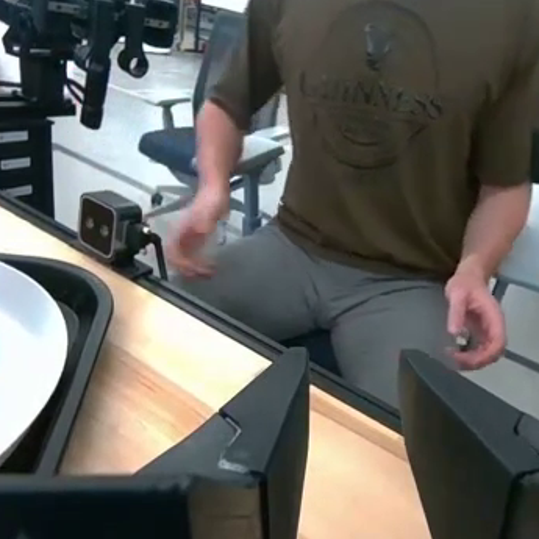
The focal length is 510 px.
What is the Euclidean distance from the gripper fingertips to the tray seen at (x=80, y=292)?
11.7 inches
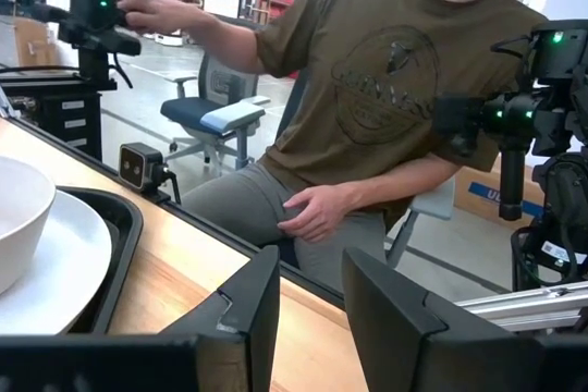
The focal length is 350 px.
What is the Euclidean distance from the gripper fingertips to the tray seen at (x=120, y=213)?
11.8 inches
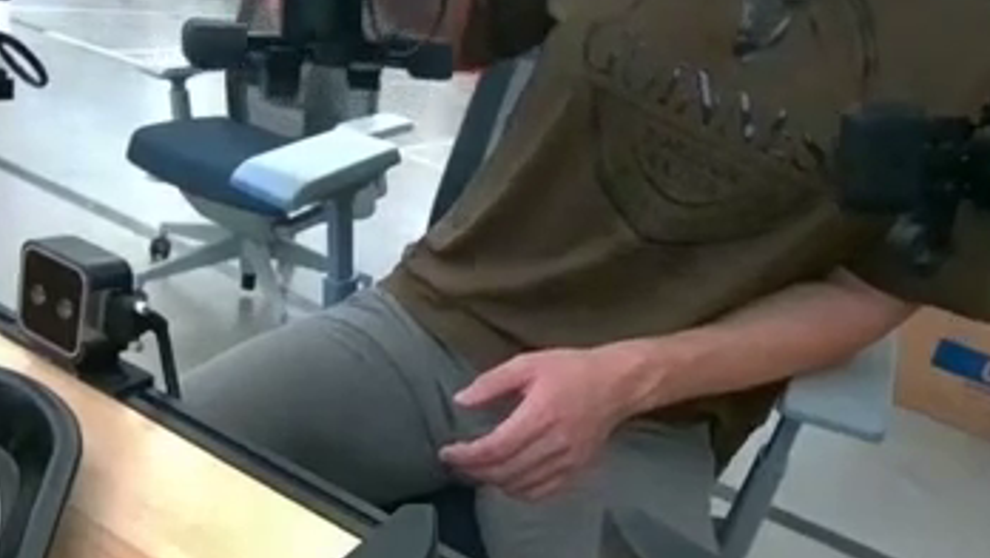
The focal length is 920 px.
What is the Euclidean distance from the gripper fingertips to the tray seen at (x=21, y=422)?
11.8 inches
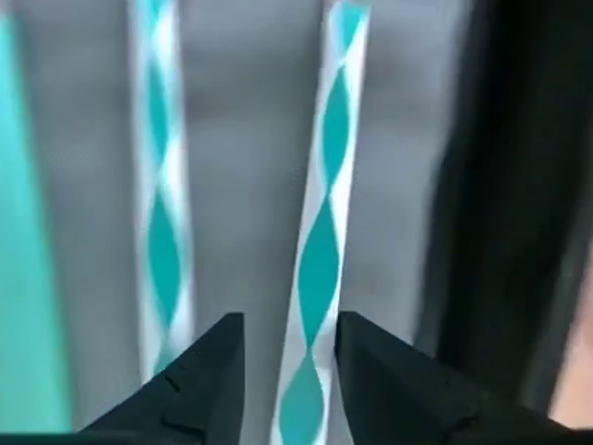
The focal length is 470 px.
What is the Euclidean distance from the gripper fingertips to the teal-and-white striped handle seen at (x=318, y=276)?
0.6 inches
